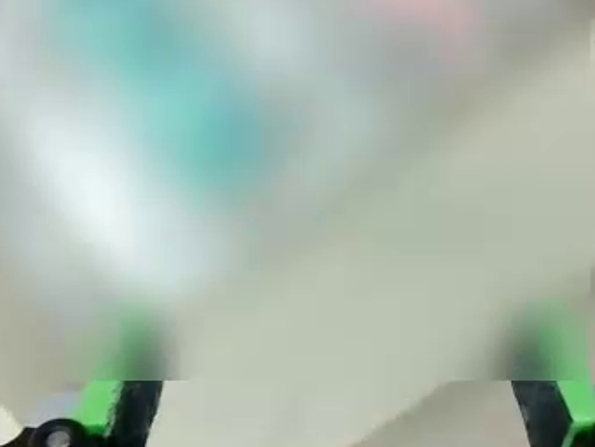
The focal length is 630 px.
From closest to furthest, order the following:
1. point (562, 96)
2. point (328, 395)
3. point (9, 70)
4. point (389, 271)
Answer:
point (562, 96) → point (389, 271) → point (328, 395) → point (9, 70)

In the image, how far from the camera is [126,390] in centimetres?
11.7

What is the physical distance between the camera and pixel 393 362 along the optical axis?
304 millimetres

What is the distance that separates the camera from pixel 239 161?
1.121ft

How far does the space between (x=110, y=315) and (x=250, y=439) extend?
0.372 ft

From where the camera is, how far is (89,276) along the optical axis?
1.164ft

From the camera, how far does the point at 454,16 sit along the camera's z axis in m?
0.32

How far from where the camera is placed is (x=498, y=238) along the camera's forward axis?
27.8 centimetres

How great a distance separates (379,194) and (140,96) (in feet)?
0.52

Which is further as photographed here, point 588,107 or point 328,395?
point 328,395

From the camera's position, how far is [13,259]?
344mm

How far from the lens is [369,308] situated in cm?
28.0

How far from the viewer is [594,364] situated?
1.164ft

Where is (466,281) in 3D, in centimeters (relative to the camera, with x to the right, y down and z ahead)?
(7.9, 2.8, 28.9)

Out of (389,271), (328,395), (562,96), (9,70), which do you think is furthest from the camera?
(9,70)

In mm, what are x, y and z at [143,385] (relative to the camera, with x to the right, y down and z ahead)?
(-32, 34, 127)

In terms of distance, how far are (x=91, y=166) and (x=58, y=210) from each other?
0.03m

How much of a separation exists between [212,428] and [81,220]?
140 millimetres

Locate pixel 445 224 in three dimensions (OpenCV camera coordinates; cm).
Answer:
(6.3, 0.1, 26.5)

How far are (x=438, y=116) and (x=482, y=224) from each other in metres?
0.08

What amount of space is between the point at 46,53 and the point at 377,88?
0.19 m

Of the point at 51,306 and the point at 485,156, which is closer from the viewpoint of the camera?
the point at 485,156

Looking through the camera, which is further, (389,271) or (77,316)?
(77,316)
